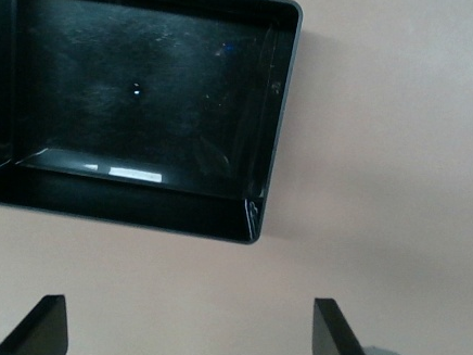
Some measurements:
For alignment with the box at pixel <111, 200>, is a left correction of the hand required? Yes
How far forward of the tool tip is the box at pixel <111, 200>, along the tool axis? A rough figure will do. Roughly 32 cm ahead of the tips.
